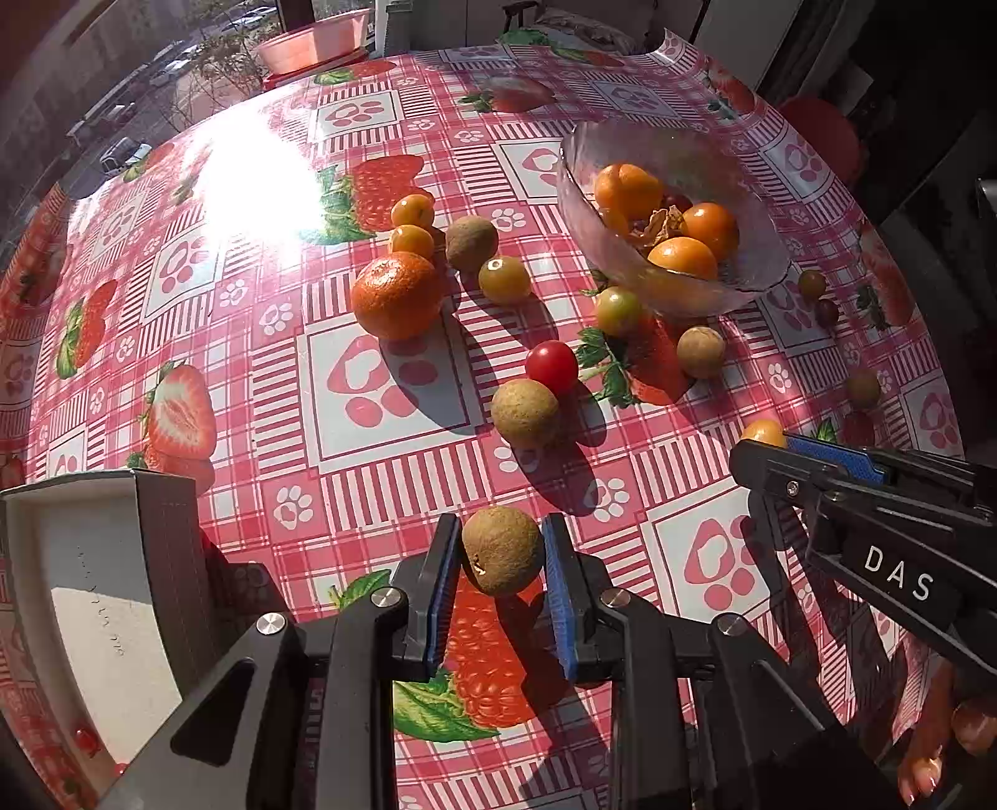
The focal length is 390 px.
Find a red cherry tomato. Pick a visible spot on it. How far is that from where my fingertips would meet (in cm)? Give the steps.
Where the fingertips would meet: pixel (501, 526), depth ≈ 13.1 cm
Red cherry tomato: pixel (552, 364), depth ≈ 14.7 cm
Ahead = object depth - fingertip depth = 14.7 - 13.1 = 1.6 cm
Right of the fingertips ≈ 2.0 cm
Down from the fingertips ≈ -5.9 cm
Total distance = sqrt(ahead^2 + right^2 + down^2) = sqrt(1.6^2 + 2.0^2 + (-5.9)^2) = 6.4 cm
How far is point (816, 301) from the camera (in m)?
0.188
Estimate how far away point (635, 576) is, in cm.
14.4
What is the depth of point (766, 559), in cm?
14.8
